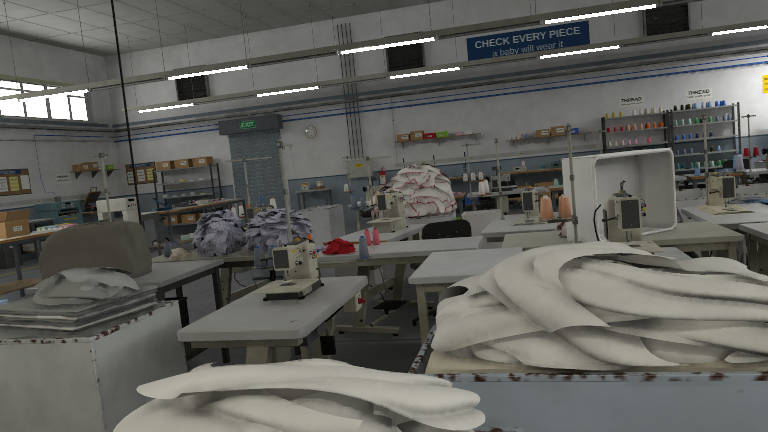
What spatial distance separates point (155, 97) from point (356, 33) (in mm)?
5577

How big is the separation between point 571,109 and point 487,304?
1209.0 centimetres

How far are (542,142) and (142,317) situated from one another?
11.596m

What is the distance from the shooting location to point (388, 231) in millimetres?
4836

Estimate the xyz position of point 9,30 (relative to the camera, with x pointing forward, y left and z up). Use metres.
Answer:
(12.053, 7.728, 3.828)

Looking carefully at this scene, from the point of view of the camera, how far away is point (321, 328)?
7.764 ft

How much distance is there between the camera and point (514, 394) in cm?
141.3

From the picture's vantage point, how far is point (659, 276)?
140.7 cm

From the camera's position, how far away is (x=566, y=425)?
54.80 inches

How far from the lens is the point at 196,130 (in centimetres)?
1490.2

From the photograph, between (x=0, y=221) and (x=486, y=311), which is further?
(x=0, y=221)

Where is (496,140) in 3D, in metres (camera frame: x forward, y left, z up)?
(4.908, -0.945, 0.634)

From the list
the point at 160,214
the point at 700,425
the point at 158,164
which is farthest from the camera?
the point at 158,164

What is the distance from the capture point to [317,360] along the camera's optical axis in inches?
45.33

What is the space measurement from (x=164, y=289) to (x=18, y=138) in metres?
11.238

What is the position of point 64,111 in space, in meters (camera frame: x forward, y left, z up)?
(14.093, 7.708, 2.521)

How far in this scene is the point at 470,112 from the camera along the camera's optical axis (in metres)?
13.226

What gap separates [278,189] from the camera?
14.516 meters

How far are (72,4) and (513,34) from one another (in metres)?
8.835

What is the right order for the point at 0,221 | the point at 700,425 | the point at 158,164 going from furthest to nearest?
the point at 158,164 → the point at 0,221 → the point at 700,425

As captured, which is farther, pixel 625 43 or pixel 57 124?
pixel 57 124

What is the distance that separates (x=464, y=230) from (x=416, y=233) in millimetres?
560

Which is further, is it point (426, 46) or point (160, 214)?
point (426, 46)
